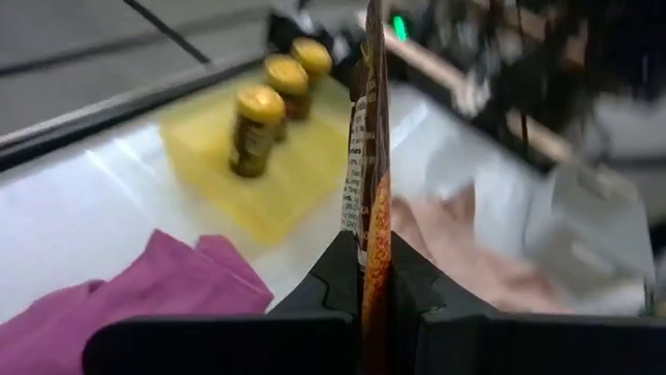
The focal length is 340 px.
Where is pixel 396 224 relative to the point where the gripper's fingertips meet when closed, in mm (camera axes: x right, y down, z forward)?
(68, 24, 319)

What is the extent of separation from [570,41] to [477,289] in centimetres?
44.4

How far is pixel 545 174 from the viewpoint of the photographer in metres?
0.67

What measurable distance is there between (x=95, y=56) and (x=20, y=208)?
73.79 inches

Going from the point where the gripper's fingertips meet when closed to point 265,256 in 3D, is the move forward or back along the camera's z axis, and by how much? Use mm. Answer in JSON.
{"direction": "forward", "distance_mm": 266}

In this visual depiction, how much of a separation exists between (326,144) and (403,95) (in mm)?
261

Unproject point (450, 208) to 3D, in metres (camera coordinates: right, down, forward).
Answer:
(0.161, 0.026, 0.471)

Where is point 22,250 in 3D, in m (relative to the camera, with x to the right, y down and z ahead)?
(-0.284, 0.055, 0.303)

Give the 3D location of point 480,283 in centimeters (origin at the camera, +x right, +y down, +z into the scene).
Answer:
(18.6, 12.0, 43.1)

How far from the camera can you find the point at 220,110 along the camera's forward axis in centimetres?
44.1

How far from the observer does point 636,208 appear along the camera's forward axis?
1.782 ft

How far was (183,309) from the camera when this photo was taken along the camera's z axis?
10.56 inches

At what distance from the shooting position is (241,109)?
0.36 meters

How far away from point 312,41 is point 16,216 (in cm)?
47.3

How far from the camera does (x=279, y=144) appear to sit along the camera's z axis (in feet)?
1.61

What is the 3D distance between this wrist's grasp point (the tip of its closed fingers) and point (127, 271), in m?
0.25

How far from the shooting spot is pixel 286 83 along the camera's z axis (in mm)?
402

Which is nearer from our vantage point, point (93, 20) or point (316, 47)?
point (316, 47)

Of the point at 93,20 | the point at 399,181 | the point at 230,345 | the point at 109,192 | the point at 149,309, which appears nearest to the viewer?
the point at 230,345

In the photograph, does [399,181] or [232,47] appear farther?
[232,47]

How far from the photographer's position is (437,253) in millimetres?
412

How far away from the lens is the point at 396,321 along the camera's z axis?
0.07 meters

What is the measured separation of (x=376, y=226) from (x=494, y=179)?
0.60 meters

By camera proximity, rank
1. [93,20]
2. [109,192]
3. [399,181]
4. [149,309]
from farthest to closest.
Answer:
[93,20], [399,181], [109,192], [149,309]

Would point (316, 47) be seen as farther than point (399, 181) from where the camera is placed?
No

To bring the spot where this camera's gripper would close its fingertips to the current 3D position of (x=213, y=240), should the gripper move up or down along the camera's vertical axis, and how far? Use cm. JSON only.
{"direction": "down", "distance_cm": 2.9}

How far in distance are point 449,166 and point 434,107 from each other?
0.17 m
